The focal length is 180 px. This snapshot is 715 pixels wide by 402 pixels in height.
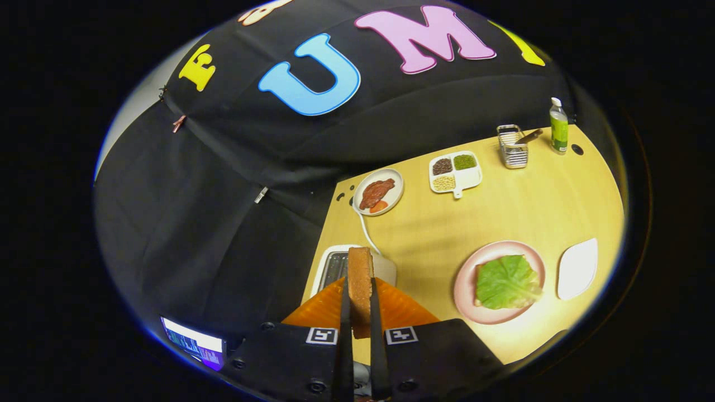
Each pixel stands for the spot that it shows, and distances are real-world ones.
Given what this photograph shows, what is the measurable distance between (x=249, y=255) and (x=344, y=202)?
566mm

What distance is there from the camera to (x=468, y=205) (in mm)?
431

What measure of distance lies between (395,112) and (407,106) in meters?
0.05

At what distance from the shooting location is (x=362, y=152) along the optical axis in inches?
28.21

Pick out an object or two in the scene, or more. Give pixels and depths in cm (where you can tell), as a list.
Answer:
- green leaf [507, 281]: 23.7 cm
- white tray [578, 268]
- wire basket [511, 147]
- green bottle [557, 127]
- white toaster [335, 265]: 36.6 cm
- tomato slice [379, 206]: 61.9 cm

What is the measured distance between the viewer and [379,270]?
14.62 inches

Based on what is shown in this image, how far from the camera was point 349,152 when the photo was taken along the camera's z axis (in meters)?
0.72

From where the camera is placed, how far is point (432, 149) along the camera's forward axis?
63.8 centimetres

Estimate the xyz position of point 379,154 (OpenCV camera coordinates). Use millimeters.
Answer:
(71, -250, 718)

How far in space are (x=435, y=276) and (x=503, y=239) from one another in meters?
0.19

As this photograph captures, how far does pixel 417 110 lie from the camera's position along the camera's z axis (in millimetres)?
499

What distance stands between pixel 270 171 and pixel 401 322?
38.27 inches

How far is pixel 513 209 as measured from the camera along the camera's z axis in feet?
1.11

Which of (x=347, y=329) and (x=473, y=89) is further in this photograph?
(x=473, y=89)

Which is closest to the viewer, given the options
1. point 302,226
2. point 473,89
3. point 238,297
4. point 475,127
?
point 473,89

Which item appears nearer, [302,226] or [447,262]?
[447,262]

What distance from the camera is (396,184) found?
0.63 m

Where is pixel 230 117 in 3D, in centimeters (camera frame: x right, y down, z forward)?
(-57.1, -45.2, 54.2)
